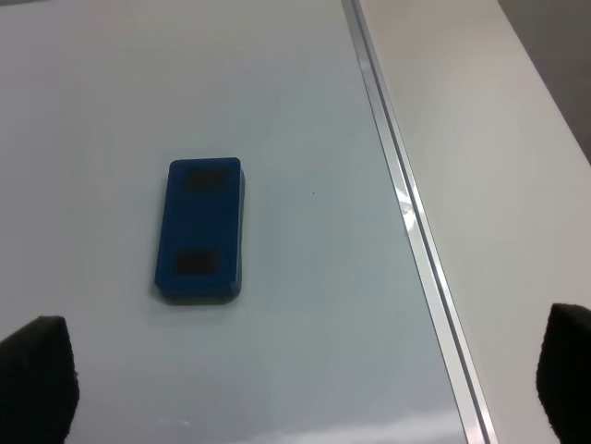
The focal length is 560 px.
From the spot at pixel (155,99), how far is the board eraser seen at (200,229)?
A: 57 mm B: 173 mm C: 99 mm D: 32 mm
B
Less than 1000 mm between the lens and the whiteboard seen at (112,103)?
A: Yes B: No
A
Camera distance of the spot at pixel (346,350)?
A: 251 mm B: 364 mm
B
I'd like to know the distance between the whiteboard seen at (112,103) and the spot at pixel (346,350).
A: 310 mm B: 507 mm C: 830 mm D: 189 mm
A
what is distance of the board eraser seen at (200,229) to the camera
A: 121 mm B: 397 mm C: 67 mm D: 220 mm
B
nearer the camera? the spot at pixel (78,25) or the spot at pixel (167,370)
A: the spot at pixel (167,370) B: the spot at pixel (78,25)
A
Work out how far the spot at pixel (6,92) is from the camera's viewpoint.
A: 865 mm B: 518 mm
B
